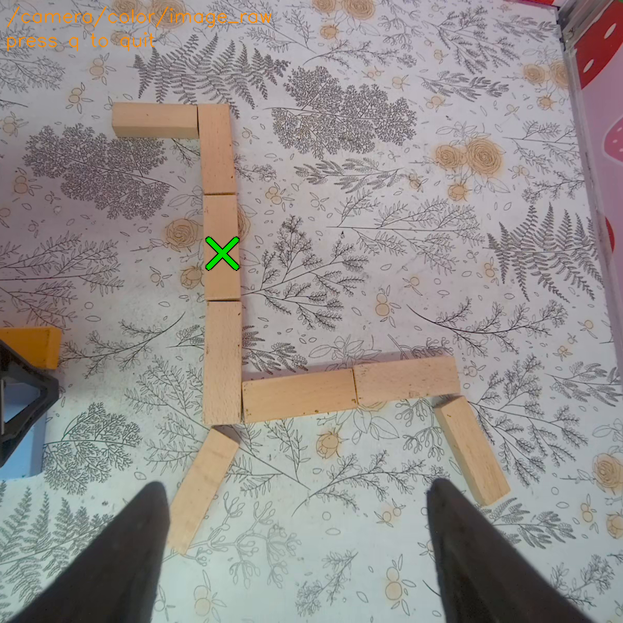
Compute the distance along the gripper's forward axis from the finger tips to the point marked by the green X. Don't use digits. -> two hundred twenty-one millimetres
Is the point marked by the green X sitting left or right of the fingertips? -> left
